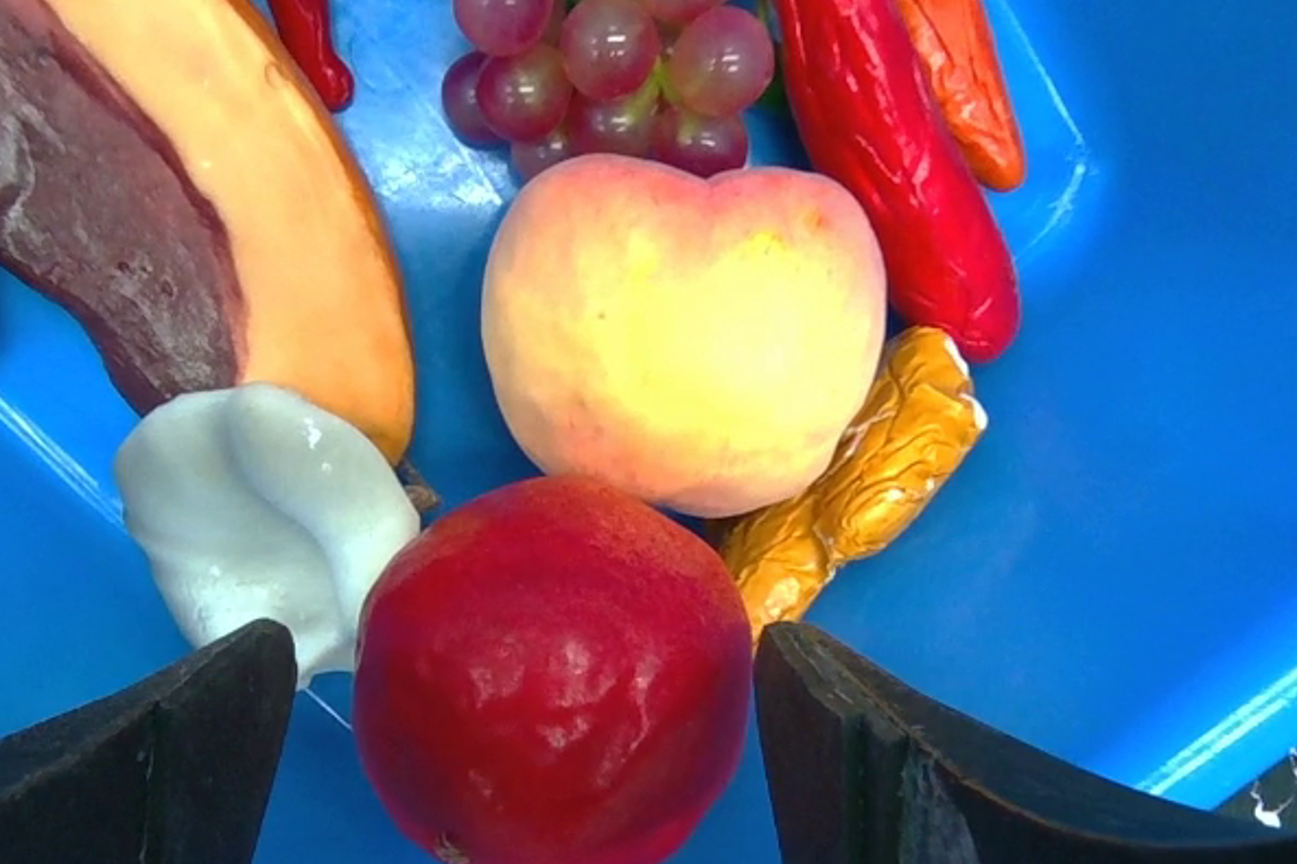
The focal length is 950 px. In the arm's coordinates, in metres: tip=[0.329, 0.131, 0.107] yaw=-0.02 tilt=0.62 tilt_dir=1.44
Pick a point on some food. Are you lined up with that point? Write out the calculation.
Food: pixel (556, 663)
Spot straight below the gripper: (521, 639)
Offset right in the image ≈ 0.005 m
Offset up in the image ≈ 0.001 m
Image right, in the arm's axes = (cos(yaw), sin(yaw)) = (cos(-0.02), sin(-0.02)) = (1.000, -0.020)
Image up, in the arm's axes = (-sin(yaw), cos(yaw)) = (0.020, 1.000)
Move = offset right × image right + offset up × image up = 0.005 × (1.000, -0.020) + 0.001 × (0.020, 1.000) = (0.005, 0.001) m
Target = tip + move = (0.329, 0.131) + (0.005, 0.001) = (0.334, 0.132) m
Length of the move = √(0.005² + 0.001²) = 0.005 m
Lined up (within 0.02 m)? 0.005 < 0.02, so yes
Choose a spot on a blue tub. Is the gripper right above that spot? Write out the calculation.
Blue tub: pixel (1201, 543)
Spot straight below the gripper: (521, 639)
Offset right in the image ≈ 0.111 m
Offset up in the image ≈ 0.013 m
Image right, in the arm's axes = (cos(yaw), sin(yaw)) = (cos(-0.02), sin(-0.02)) = (1.000, -0.020)
Image up, in the arm's axes = (-sin(yaw), cos(yaw)) = (0.020, 1.000)
Move = offset right × image right + offset up × image up = 0.111 × (1.000, -0.020) + 0.013 × (0.020, 1.000) = (0.111, 0.011) m
Target = tip + move = (0.329, 0.131) + (0.111, 0.011) = (0.440, 0.142) m
Length of the move = √(0.111² + 0.011²) = 0.112 m
Lined up (within 0.02 m)? 0.112 ≥ 0.02, so no
